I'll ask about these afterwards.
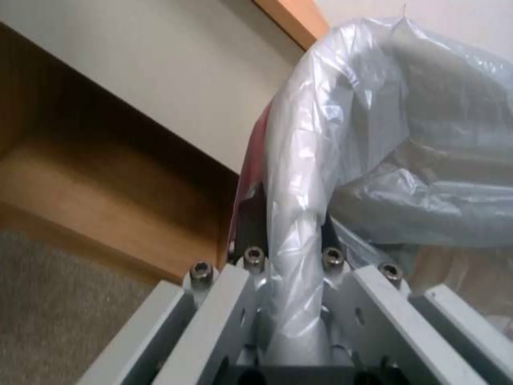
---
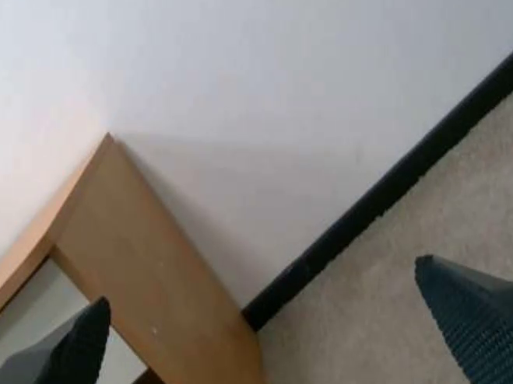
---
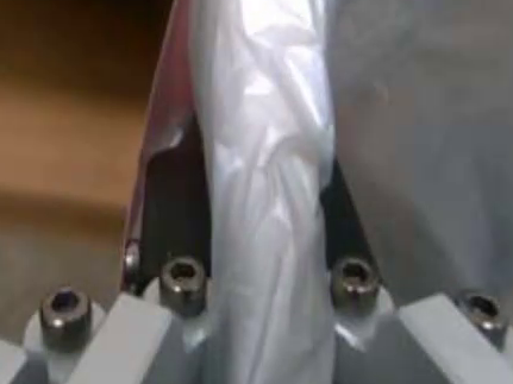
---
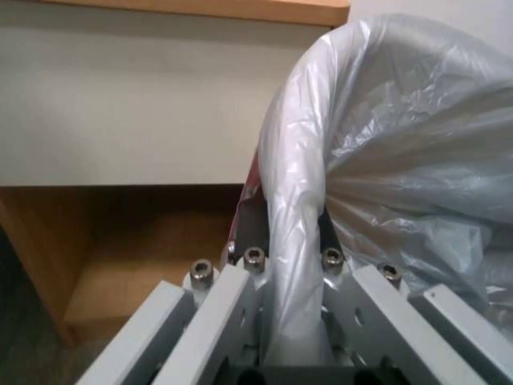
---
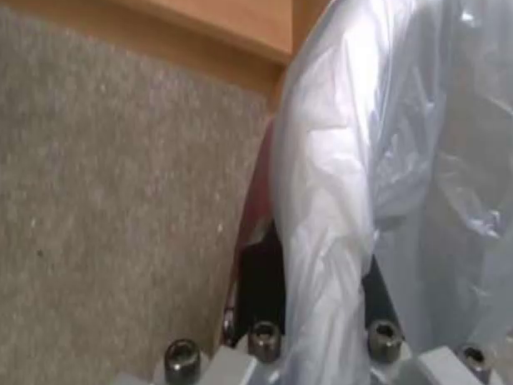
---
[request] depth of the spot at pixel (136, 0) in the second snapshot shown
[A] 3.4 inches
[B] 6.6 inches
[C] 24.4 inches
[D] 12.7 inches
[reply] C
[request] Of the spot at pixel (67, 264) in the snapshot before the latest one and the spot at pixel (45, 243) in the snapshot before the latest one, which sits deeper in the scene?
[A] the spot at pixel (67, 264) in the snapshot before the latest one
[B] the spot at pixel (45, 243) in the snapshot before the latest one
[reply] A
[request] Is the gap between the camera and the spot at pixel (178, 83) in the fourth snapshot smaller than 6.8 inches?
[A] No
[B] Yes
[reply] A
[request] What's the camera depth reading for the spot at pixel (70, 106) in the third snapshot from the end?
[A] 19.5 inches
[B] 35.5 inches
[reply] A
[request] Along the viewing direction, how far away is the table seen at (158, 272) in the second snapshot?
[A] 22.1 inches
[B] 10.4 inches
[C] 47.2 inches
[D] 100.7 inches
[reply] A
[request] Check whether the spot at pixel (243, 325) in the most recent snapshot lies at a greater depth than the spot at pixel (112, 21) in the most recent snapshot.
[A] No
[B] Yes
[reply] A
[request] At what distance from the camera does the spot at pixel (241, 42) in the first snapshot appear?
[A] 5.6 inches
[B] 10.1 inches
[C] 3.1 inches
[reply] B
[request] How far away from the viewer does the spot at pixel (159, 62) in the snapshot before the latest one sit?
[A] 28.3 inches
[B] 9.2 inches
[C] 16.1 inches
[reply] B
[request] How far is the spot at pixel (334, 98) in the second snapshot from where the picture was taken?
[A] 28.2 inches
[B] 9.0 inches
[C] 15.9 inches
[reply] A
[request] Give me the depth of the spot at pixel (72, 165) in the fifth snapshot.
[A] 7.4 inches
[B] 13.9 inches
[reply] B
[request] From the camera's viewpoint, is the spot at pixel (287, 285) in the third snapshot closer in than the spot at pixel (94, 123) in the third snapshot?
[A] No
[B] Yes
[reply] B
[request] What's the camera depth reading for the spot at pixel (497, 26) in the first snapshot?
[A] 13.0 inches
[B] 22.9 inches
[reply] B
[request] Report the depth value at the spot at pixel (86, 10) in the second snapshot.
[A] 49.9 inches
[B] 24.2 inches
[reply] B
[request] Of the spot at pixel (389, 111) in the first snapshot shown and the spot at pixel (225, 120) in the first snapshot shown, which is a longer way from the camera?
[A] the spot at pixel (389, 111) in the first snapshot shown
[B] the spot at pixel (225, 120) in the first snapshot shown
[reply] B
